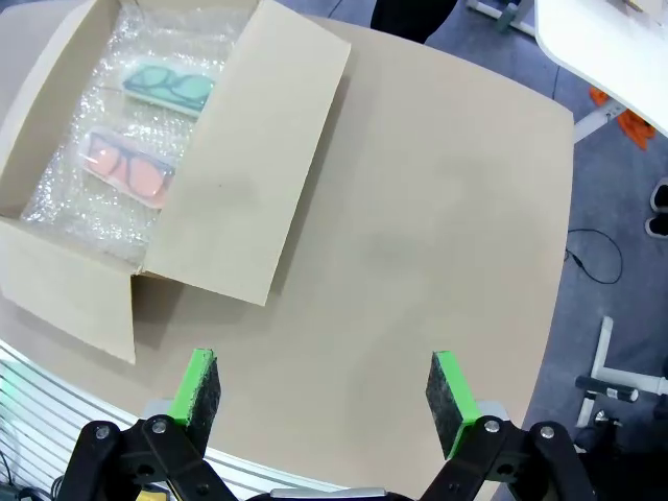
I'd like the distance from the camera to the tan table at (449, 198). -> 45.2 cm
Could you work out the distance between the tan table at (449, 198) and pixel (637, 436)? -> 194.9 cm
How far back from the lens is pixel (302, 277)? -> 43.2 cm
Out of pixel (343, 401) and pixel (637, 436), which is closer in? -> Pixel (343, 401)
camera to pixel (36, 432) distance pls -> 51.4 cm
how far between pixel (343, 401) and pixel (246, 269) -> 18.7 cm
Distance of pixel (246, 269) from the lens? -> 37.9 cm
